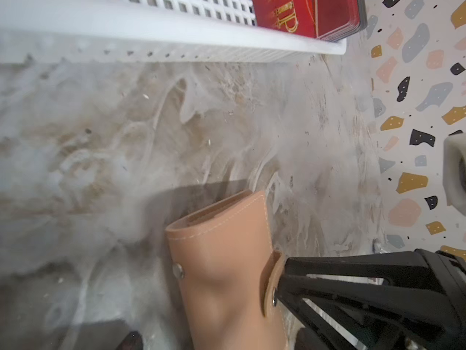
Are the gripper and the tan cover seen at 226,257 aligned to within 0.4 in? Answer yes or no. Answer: No.
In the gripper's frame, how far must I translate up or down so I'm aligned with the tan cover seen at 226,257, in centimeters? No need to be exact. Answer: Up 2 cm.
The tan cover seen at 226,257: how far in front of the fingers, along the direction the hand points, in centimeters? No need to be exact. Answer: 2 cm.
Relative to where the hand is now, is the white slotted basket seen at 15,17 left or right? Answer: Left.
